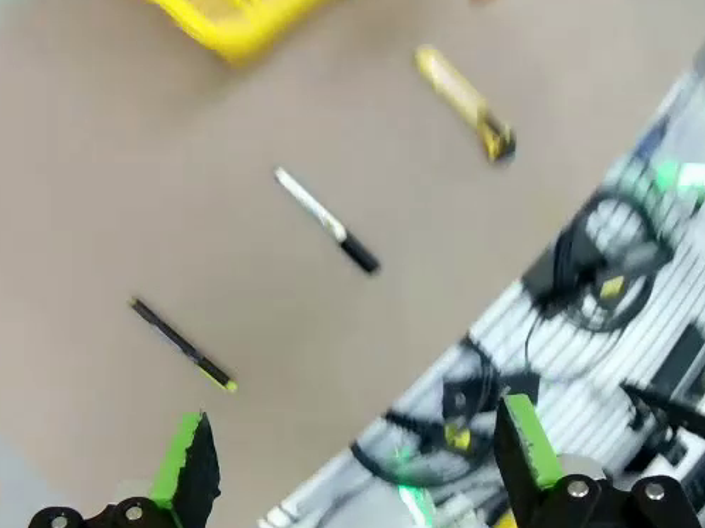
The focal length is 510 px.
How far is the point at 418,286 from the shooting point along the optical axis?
519 mm

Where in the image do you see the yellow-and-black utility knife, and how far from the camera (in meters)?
(467, 102), 0.506 meters

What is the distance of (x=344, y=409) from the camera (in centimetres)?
51.9

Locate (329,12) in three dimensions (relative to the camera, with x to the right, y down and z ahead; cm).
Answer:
(-2.1, -25.4, 47.6)

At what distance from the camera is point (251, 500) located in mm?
511

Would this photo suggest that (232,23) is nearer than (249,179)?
Yes

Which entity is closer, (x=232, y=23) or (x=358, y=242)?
(x=232, y=23)

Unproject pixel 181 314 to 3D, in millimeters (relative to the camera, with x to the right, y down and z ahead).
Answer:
(-164, 50, 475)

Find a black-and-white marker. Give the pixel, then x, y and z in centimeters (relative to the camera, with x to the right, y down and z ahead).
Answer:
(329, 220), at (-2.2, -4.2, 48.6)

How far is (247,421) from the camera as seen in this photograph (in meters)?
0.499

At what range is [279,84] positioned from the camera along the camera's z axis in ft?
1.551

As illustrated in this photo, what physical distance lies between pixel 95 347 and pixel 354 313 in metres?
0.263

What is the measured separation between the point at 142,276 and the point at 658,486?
46.2cm

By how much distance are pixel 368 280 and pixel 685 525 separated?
43.7 centimetres

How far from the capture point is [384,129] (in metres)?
0.497

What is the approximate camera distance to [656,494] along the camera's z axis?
85mm

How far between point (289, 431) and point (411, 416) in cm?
23.4

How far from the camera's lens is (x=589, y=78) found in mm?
542

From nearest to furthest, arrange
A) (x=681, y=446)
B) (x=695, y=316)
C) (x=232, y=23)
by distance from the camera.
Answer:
(x=232, y=23) → (x=681, y=446) → (x=695, y=316)
